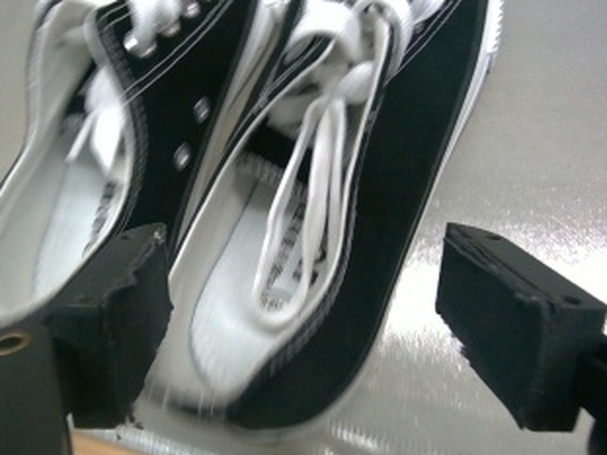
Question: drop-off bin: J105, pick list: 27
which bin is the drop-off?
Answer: The drop-off bin is J105.

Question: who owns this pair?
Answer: I can't tell who owns it from a photo.

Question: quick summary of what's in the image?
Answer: A pair of black and white lace-up sneakers sits on a shiny grey surface, with dark gripper fingers at the lower left and right.

Question: What's the depth to point (541, 75)? No need to be exact. Answer in a sentence.
Answer: The camera is 40 cm from point (541, 75).

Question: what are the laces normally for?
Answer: They're used to tighten and fasten footwear so it stays on the foot.

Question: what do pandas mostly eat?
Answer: Bamboo

